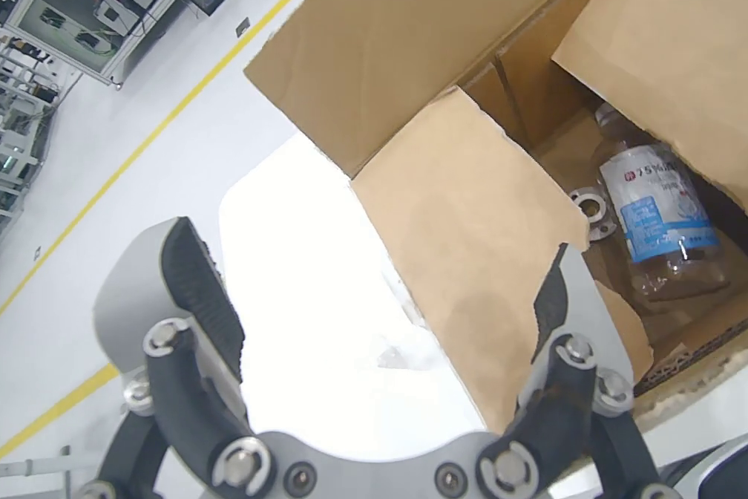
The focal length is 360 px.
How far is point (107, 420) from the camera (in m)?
1.67
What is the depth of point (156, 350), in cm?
7.6
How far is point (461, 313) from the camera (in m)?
0.22
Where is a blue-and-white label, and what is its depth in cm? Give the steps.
Pixel: (661, 214)
Edge pixels: (638, 147), (675, 250)
Size in the image = √((675 − 638)² + (250 − 147)²) = 109 px
Physical size ≈ 8.8 cm
Distance from the camera = focal length × physical size / size in the image = 360 × 8.8 / 109 = 29.1 cm
